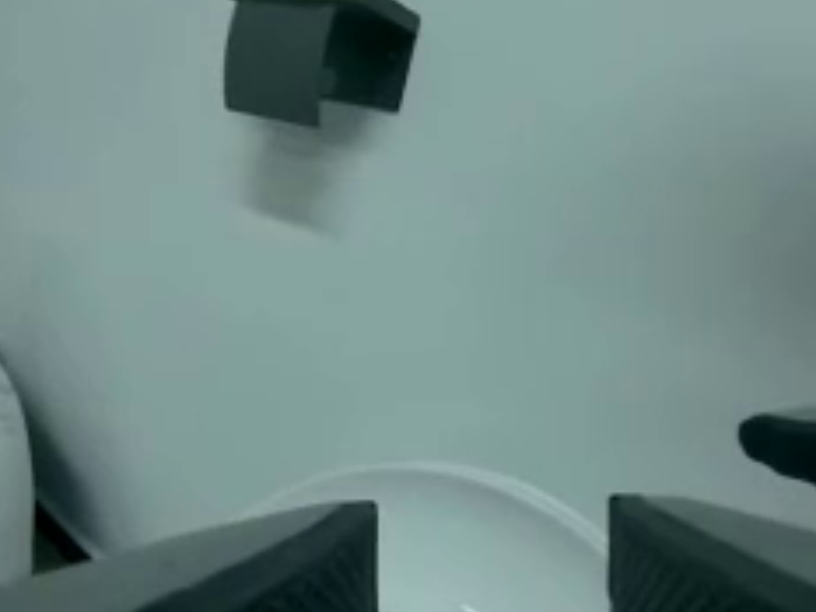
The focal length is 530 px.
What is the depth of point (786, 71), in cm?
41.4
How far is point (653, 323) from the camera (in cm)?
46.5
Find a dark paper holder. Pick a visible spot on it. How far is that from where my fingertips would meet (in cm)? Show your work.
Where the fingertips would meet: at (519, 474), depth ≈ 11.0 cm
Dark paper holder: at (313, 43), depth ≈ 45.0 cm
Ahead = object depth − fingertip depth = 45.0 − 11.0 = 34.0 cm
Right of the fingertips ≈ -16.2 cm
Down from the fingertips ≈ -22.4 cm
Straight-line distance = √(ahead² + right² + down²) = √(34.0² + (-16.2)² + (-22.4)²) = 43.8 cm
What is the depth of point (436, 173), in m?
0.532
